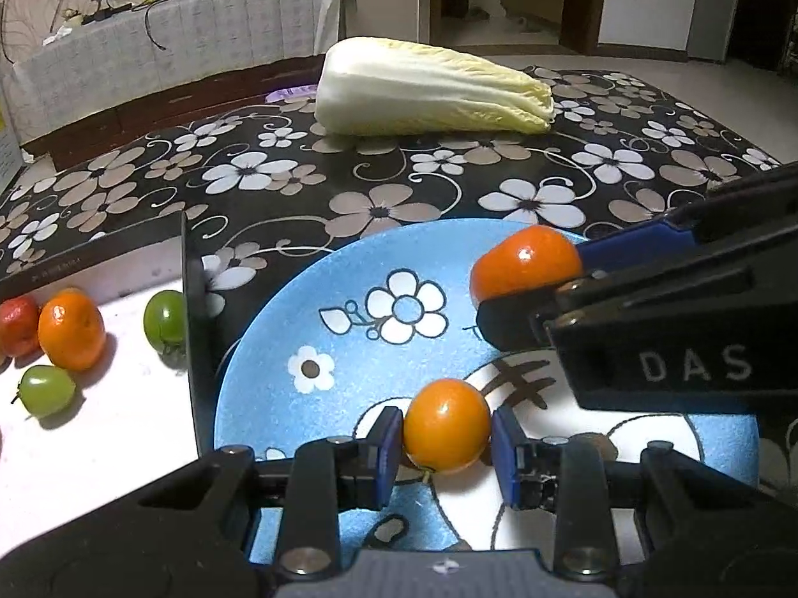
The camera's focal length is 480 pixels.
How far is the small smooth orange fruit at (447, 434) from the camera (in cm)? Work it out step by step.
Actual size ≈ 3.1 cm
Edges: (447, 378), (447, 473)
Size in pixels = 473 - 378 = 95 px
Distance = focal length · actual size / size in pixels = 480 · 3.1 / 95 = 15.7 cm
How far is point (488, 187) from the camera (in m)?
0.327
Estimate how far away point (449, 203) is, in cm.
31.1
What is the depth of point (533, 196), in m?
0.321
